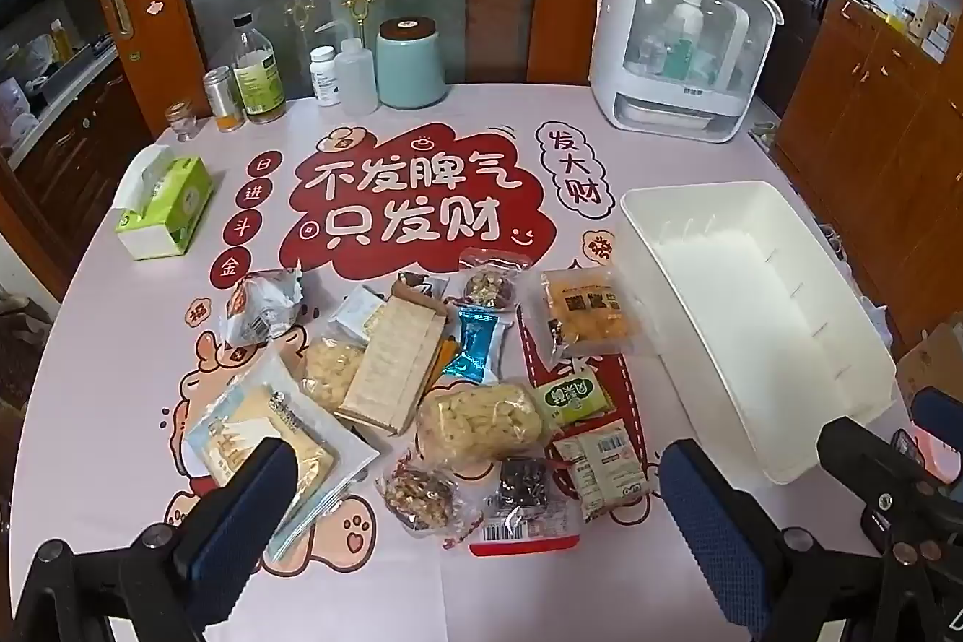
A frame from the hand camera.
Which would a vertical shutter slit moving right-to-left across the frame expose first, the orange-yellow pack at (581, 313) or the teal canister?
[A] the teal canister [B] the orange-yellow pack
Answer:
[B]
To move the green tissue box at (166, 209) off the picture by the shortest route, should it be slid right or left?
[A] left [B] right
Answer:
[A]
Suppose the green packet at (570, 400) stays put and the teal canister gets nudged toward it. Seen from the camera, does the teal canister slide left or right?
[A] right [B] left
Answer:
[A]
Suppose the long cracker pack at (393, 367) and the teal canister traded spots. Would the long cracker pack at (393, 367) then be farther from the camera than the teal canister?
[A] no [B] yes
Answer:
[B]
